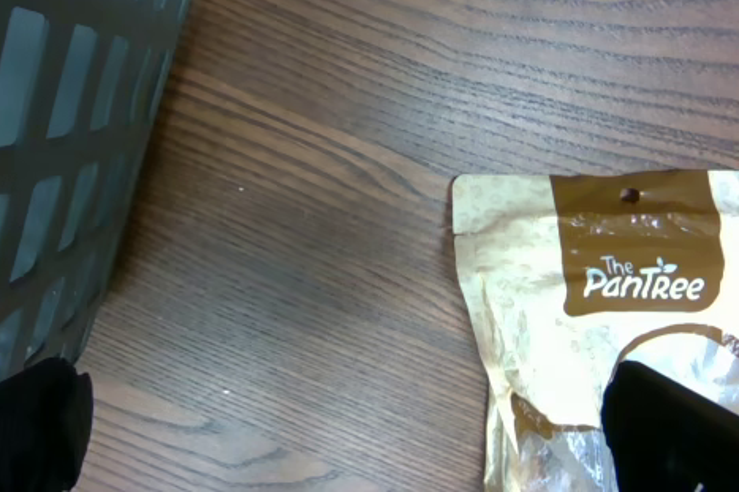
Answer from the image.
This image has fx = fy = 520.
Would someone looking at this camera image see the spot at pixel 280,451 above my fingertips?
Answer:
no
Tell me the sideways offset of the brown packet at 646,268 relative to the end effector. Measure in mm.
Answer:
135 to the right
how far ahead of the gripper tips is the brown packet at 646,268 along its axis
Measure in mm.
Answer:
113
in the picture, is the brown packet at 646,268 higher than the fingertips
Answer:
yes
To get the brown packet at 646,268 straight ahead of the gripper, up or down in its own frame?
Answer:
down
